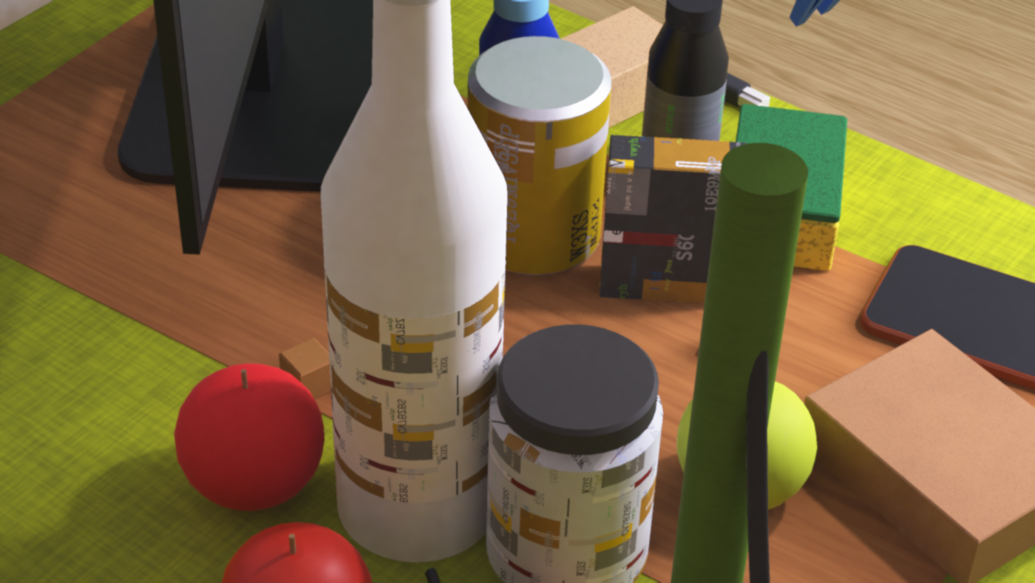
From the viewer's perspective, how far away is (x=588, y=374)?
2.625 ft

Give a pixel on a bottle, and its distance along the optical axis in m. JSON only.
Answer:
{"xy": [687, 73], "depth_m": 1.018}

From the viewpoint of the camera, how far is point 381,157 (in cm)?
73.7

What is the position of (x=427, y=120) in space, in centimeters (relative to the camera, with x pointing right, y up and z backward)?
(-3.5, 6.6, -73.1)

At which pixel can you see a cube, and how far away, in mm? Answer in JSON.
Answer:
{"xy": [308, 366], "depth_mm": 934}

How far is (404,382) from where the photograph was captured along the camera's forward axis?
793mm

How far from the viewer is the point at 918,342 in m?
0.941

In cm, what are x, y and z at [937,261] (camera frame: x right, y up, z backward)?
(22.8, 1.6, -102.7)

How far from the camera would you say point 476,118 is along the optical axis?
3.185ft

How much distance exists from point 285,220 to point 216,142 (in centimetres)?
15.1

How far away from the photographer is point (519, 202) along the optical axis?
3.230 ft

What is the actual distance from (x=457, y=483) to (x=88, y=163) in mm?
365

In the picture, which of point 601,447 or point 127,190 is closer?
point 601,447

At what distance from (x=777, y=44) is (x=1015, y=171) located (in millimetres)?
352

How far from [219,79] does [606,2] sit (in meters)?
1.561

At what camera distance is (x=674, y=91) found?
1.026 meters

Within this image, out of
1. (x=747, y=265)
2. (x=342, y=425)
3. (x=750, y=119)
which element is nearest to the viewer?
(x=747, y=265)

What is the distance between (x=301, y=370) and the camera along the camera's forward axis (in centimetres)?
93.1

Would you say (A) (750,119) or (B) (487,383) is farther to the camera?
(A) (750,119)
